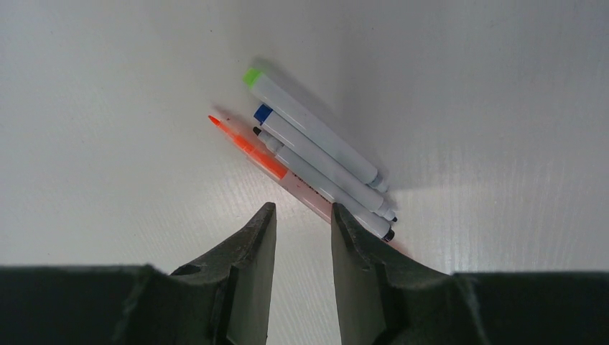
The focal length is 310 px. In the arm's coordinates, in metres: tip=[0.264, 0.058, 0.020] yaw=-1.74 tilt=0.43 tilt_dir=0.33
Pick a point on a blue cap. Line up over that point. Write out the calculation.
Blue cap: at (263, 111)
Where the gripper would land: (308, 196)
Error right in the picture ≈ -0.021 m
Error up in the picture ≈ 0.043 m
Picture right, in the arm's axes = (cos(yaw), sin(yaw)) = (cos(-1.74), sin(-1.74)) = (-0.168, -0.986)
Picture up, in the arm's axes = (-sin(yaw), cos(yaw)) = (0.986, -0.168)
Move = error right × picture right + error up × picture up = -0.021 × (-0.168, -0.986) + 0.043 × (0.986, -0.168) = (0.046, 0.013) m
New position = tip + move = (0.264, 0.058) + (0.046, 0.013) = (0.310, 0.071) m
Length of the move = √(0.046² + 0.013²) = 0.048 m
Lined up already (within 0.02 m)? 0.048 ≥ 0.02, so no
